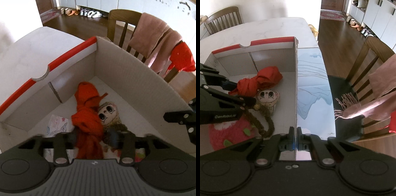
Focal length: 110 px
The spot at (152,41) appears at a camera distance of 16.4 in.
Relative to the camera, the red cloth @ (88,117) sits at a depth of 5.5 in.
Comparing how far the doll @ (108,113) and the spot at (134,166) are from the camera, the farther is the doll @ (108,113).
